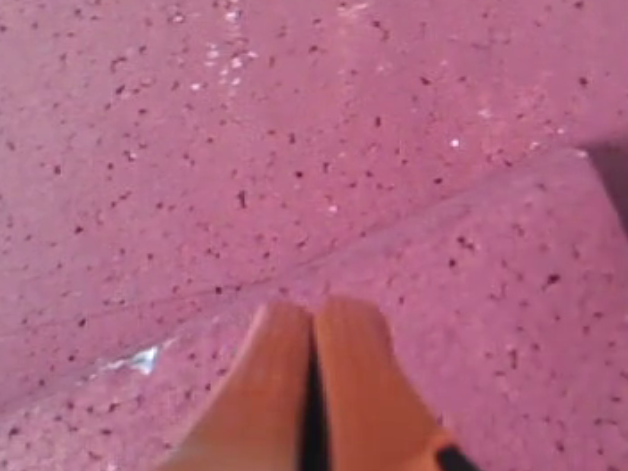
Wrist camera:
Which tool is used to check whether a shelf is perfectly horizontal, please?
A spirit level

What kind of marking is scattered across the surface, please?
Small dark speckles

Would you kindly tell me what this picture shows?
Two blurry orange gripper fingers point toward a speckled pink surface with an edge running diagonally across it.

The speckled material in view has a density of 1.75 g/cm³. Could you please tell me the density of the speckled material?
The speckled material has a density of 1.75 g/cm³.

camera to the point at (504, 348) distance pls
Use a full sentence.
The point at (504, 348) has a depth from the camera of 168mm.

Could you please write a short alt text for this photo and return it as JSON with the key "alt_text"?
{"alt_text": "Close-up of two orange gripper fingers in front of a pink, dark-speckled surface with a raised edge"}

